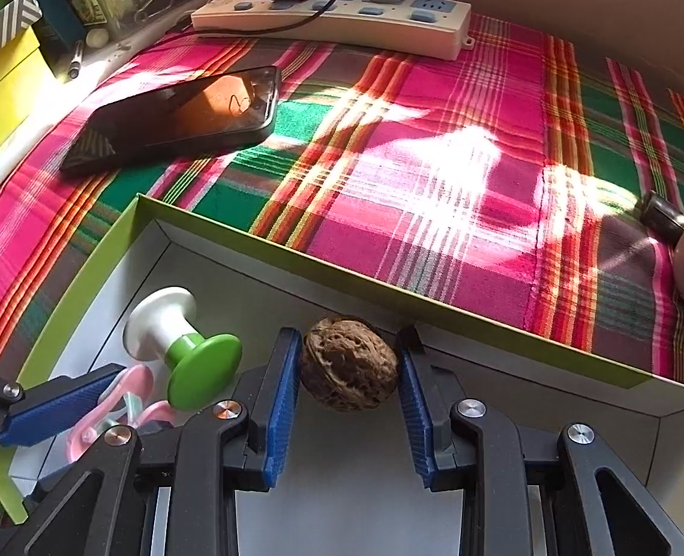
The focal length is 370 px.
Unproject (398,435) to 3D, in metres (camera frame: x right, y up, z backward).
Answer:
(0.019, -0.055, -0.120)

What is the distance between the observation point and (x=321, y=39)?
0.254 m

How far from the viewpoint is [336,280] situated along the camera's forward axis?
0.119 m

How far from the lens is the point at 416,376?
9.6 cm

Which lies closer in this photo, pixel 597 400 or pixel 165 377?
pixel 597 400

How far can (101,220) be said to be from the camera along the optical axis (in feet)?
0.593

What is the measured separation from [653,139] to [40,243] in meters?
0.432

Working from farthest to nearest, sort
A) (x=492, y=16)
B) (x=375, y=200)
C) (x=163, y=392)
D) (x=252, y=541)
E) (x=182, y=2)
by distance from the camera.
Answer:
1. (x=182, y=2)
2. (x=492, y=16)
3. (x=375, y=200)
4. (x=163, y=392)
5. (x=252, y=541)

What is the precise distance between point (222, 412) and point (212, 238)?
7.6 centimetres

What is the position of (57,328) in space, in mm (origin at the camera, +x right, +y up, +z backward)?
(-115, -23, -117)

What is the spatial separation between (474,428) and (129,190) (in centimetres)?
21.0

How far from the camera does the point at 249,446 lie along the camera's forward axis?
0.250 feet

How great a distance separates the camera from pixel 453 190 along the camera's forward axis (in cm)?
16.8

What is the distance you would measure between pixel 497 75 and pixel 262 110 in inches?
6.59

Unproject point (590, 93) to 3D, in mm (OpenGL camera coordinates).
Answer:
(191, 136, -209)

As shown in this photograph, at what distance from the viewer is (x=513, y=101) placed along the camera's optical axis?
203 millimetres

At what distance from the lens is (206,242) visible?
0.467 ft

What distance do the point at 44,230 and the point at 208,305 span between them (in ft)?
0.491

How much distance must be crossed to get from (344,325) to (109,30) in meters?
0.489

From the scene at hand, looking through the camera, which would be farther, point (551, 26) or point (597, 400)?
point (551, 26)

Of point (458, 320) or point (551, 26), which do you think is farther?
point (551, 26)

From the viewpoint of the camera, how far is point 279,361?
102 millimetres

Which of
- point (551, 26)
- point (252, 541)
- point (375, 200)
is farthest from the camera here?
point (551, 26)
